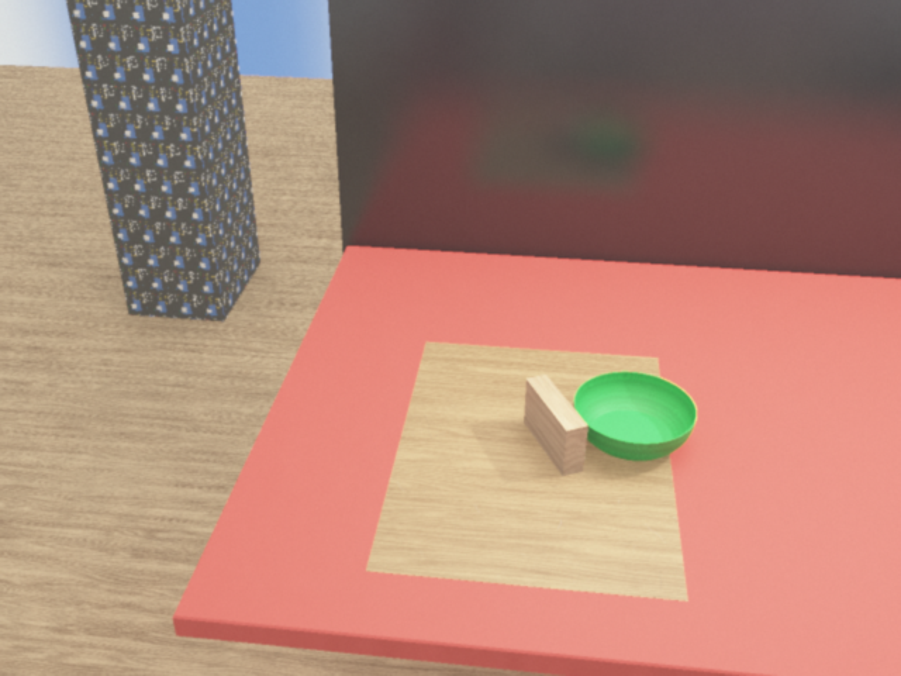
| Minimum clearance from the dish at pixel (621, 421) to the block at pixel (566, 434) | 0.013 m |
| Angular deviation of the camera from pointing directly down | 58° |
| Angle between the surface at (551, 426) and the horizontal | 89° |
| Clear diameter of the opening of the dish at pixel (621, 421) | 0.145 m |
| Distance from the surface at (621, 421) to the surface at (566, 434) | 0.146 m |
